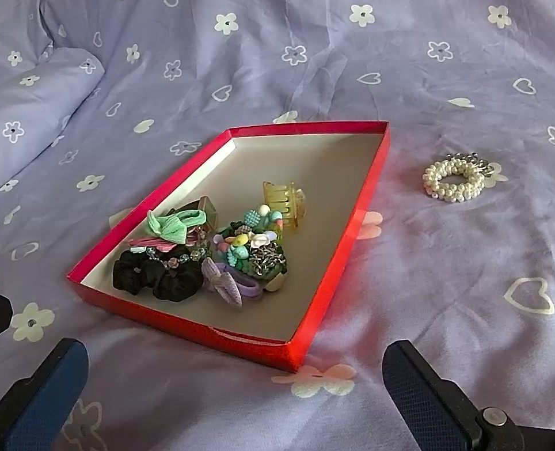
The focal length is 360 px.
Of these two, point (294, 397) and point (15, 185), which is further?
point (15, 185)

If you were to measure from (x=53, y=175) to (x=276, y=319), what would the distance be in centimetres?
48.0

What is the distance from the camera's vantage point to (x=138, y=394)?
6.23 inches

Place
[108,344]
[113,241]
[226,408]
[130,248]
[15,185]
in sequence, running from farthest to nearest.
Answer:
[15,185] > [113,241] > [130,248] > [108,344] > [226,408]

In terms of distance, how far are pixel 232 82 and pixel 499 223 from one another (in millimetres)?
464

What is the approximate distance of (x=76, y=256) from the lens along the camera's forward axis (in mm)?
312

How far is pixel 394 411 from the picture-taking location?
132mm

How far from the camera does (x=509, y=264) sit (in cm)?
20.8

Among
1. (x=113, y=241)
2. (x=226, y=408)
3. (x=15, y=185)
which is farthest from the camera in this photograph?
(x=15, y=185)

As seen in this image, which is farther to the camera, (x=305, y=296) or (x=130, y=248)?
(x=130, y=248)

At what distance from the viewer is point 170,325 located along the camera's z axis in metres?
0.203

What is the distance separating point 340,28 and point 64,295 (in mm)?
549

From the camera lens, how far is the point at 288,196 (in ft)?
0.916

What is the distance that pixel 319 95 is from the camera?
1.627 feet

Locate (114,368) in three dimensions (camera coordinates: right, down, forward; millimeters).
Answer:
(-95, 85, 183)

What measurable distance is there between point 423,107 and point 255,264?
0.310m

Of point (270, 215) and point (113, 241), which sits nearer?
point (270, 215)

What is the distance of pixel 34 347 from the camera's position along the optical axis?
0.218 metres

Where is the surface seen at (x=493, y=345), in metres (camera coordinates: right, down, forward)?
(0.120, 0.063, 0.160)

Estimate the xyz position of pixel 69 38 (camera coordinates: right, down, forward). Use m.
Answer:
(-0.501, -0.480, 0.685)

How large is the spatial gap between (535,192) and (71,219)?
0.496m

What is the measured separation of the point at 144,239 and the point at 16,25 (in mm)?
854

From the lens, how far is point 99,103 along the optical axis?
658 mm
